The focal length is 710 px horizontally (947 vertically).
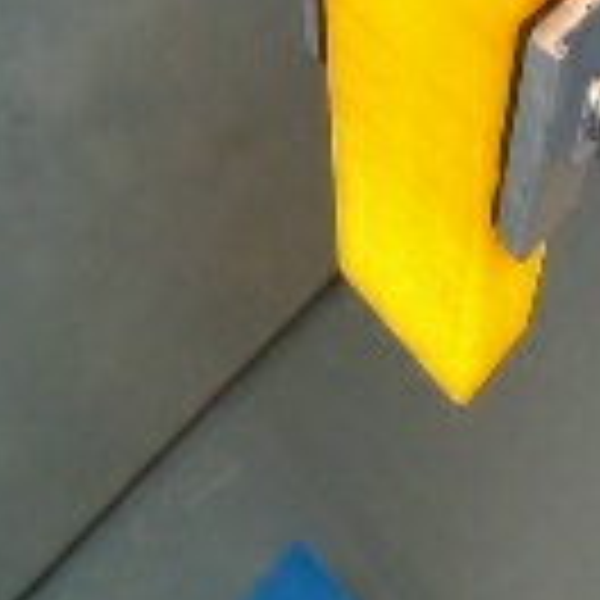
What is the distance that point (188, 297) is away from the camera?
1.212 ft

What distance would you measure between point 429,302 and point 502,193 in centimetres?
4.0

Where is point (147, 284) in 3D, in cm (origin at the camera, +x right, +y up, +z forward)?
(-7.4, 0.6, 36.1)

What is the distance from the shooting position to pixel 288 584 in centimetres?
28.7

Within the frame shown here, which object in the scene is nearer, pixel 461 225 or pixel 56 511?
pixel 461 225

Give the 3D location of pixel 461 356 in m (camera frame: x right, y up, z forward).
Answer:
(0.039, -0.010, 0.169)

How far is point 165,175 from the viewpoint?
36.1 centimetres

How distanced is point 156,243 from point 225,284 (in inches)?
1.50

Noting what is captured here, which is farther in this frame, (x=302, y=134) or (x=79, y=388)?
(x=302, y=134)

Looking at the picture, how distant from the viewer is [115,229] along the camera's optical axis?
35.4 centimetres

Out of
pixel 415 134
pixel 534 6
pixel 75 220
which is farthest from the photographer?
pixel 75 220

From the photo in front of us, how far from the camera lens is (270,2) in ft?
1.242

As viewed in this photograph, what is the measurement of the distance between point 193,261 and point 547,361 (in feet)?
0.622

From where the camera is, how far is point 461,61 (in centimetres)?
12.1

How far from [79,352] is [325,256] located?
13.2 centimetres

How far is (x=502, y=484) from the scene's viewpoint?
0.344 m

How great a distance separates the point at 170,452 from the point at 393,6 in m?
0.278

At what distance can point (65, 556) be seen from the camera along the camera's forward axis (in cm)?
35.7

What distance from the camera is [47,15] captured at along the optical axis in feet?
1.104

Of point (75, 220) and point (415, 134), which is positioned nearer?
point (415, 134)

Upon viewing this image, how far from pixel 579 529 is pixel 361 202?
0.719 feet

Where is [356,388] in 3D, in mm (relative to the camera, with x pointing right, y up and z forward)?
(31, -35, 379)

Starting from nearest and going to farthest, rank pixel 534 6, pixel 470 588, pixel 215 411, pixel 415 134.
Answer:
pixel 534 6 < pixel 415 134 < pixel 470 588 < pixel 215 411
